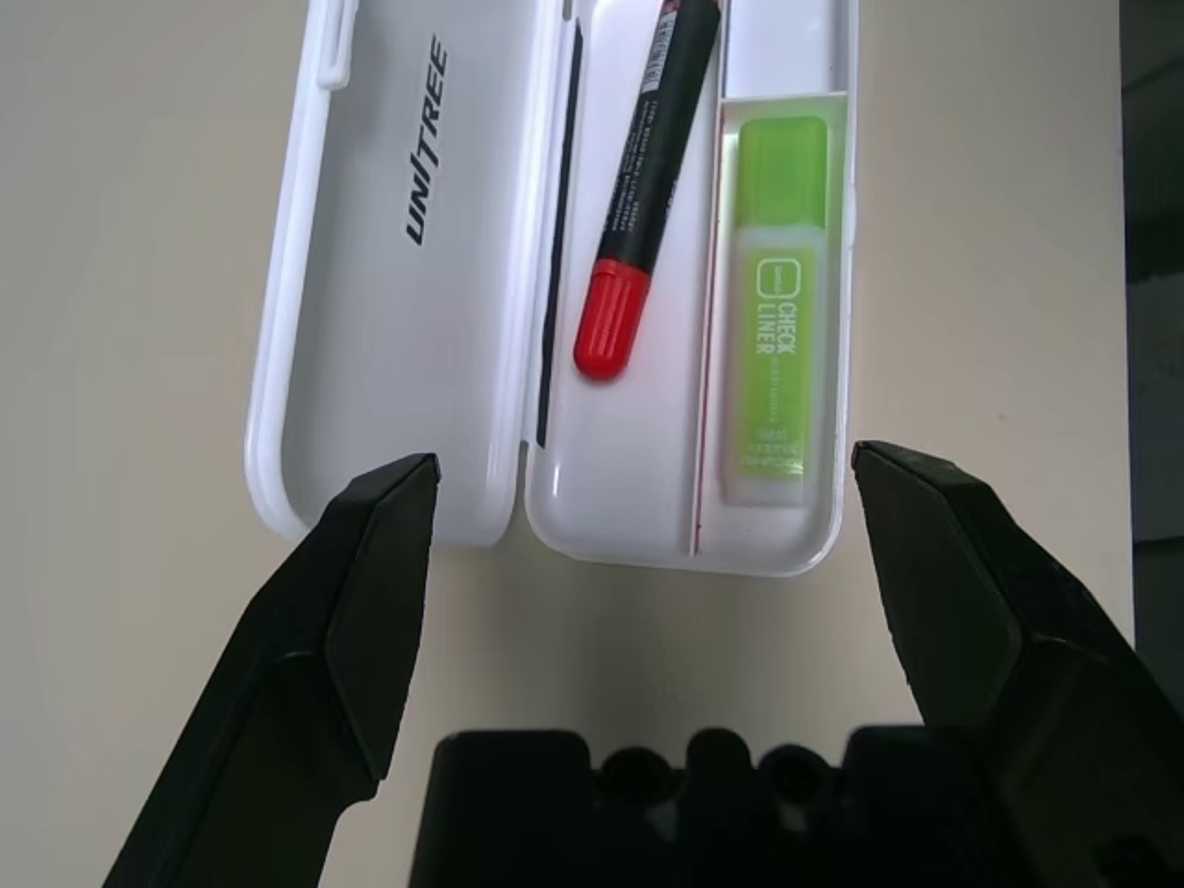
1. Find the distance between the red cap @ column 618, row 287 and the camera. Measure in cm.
20.9 cm
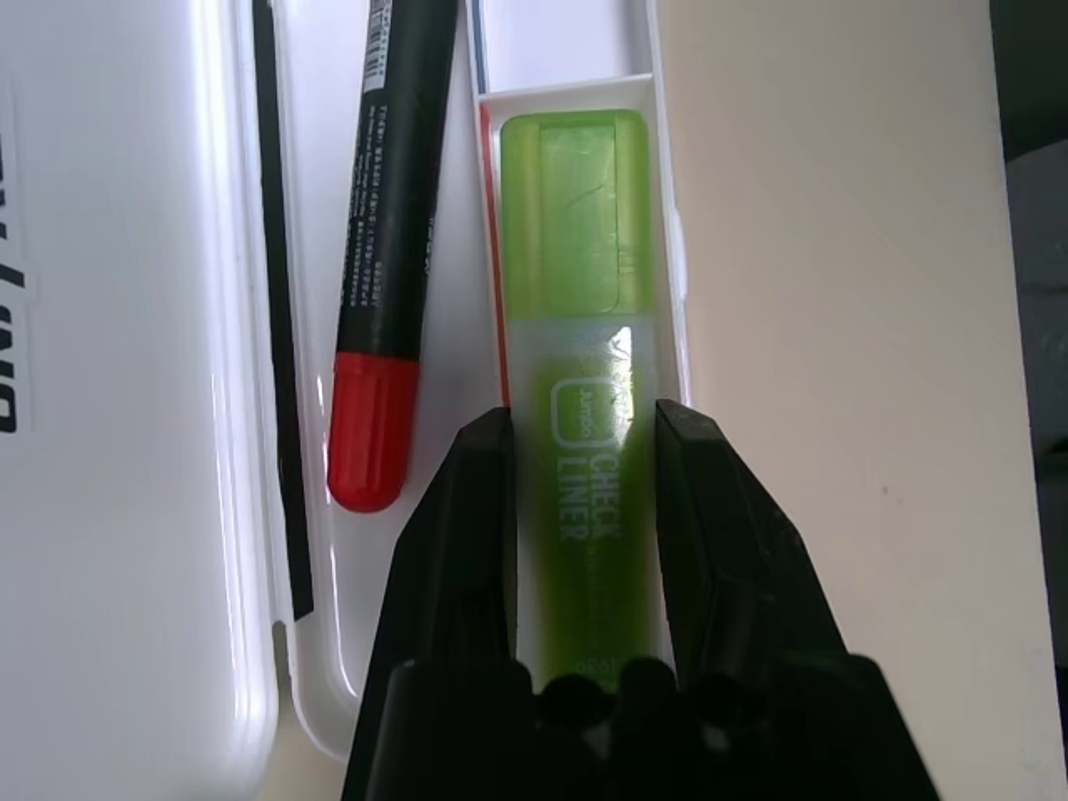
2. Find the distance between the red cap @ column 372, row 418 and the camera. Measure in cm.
13.4 cm
